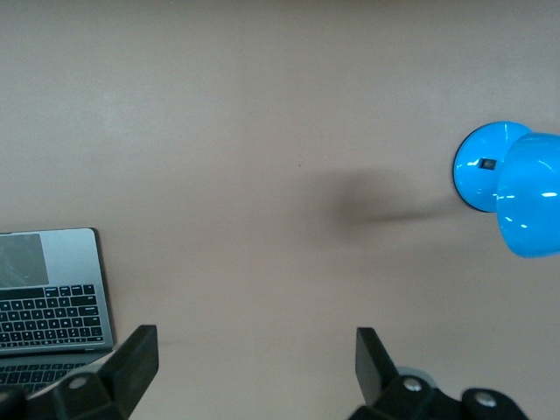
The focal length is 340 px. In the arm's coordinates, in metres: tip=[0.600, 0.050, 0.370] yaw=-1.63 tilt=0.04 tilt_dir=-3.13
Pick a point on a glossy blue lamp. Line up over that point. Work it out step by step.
Glossy blue lamp: pixel (506, 166)
Going straight down, the gripper lands at: (272, 213)
Gap right in the image ≈ 0.213 m
Gap up in the image ≈ 0.075 m
Image right, in the arm's axes = (cos(yaw), sin(yaw)) = (cos(-1.63), sin(-1.63)) = (-0.059, -0.998)
Image up, in the arm's axes = (-sin(yaw), cos(yaw)) = (0.998, -0.059)
Move = gap right × image right + gap up × image up = 0.213 × (-0.059, -0.998) + 0.075 × (0.998, -0.059) = (0.062, -0.217) m
Goal = tip + move = (0.600, 0.050) + (0.062, -0.217) = (0.662, -0.167) m
Distance to move = √(0.062² + (-0.217)²) = 0.226 m
Lined up already (within 0.02 m)? 0.226 ≥ 0.02, so no
